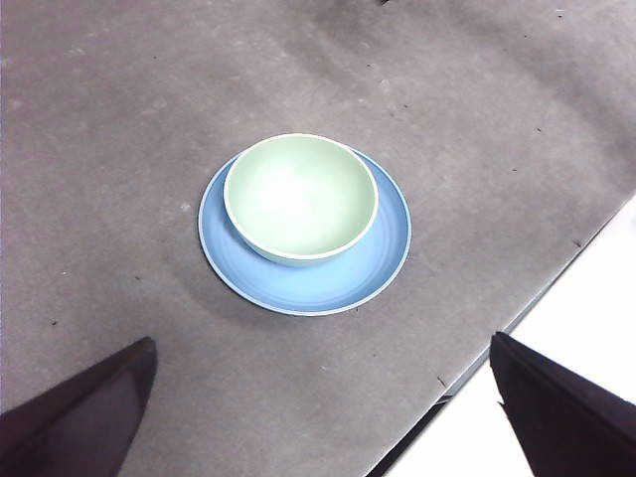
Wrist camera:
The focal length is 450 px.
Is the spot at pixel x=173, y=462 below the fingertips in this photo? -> Yes
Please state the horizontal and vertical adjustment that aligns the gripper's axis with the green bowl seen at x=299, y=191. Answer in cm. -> Left: 2.7 cm / down: 4.4 cm
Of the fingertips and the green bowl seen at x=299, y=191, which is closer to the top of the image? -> The green bowl seen at x=299, y=191
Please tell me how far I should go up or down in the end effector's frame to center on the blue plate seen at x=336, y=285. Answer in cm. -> Down: 11.3 cm
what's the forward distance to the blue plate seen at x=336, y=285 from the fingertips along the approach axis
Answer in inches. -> ~10.4 in
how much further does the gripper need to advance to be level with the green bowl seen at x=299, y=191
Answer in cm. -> ~34.0 cm
